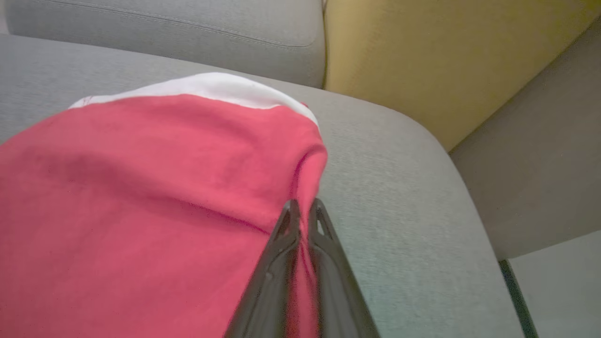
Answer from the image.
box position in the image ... No box in view.
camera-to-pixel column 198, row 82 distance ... 19.5 cm.
